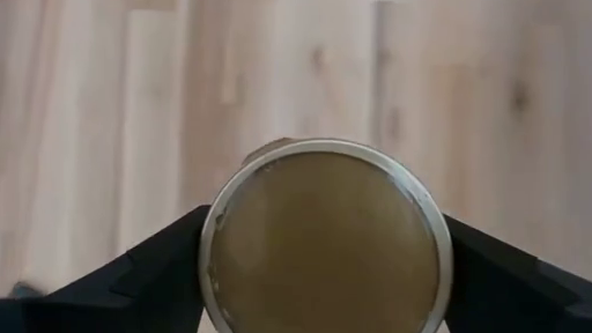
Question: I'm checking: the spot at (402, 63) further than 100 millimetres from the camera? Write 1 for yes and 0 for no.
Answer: 1

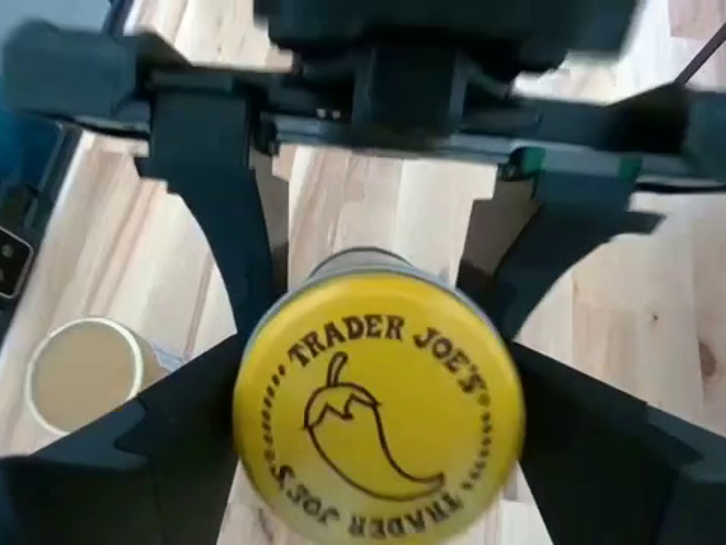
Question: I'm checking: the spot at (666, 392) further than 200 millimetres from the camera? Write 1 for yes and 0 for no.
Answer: 1

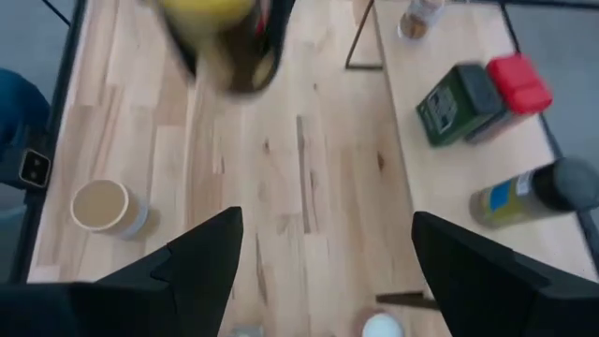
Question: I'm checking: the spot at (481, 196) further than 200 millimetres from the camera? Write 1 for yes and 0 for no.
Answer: 1

